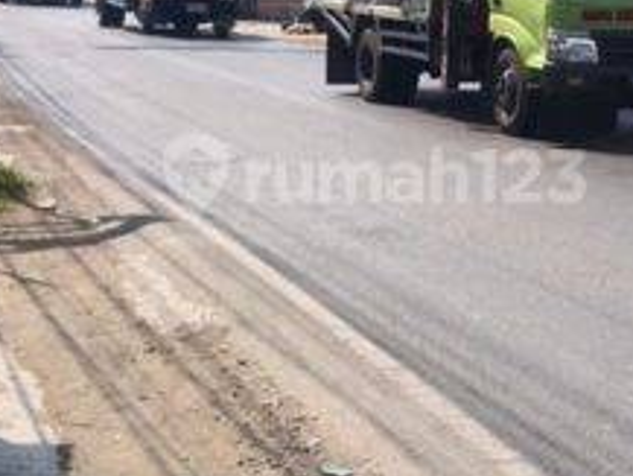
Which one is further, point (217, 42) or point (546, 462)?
point (217, 42)

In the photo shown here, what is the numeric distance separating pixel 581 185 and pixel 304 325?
587cm

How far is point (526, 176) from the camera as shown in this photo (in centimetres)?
1518

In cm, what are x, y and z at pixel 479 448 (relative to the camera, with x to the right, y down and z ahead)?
(62, 79, 695)

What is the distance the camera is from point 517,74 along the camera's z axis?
1826 cm

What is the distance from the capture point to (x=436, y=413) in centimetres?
748

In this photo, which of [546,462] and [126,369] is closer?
[546,462]

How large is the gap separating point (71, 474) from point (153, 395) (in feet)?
4.20

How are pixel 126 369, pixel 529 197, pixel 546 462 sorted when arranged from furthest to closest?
pixel 529 197 → pixel 126 369 → pixel 546 462

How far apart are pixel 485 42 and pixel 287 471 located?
44.6ft

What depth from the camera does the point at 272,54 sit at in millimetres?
32728

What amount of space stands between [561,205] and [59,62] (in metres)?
16.9

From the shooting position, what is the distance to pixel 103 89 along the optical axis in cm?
2408

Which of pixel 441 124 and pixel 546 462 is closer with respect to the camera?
pixel 546 462

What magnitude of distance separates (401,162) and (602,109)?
281 cm

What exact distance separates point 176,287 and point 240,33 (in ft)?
104

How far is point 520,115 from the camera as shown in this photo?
59.9ft

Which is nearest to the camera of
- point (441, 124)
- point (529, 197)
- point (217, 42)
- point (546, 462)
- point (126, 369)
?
point (546, 462)

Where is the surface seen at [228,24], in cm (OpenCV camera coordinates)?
(-187, -456, 3923)

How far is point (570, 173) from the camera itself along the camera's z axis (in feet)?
50.7

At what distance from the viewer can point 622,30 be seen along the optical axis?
17407 mm

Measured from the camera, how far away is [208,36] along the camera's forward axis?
3997cm

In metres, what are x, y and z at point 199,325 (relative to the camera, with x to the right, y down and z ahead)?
(-0.59, 0.44, 9.40)
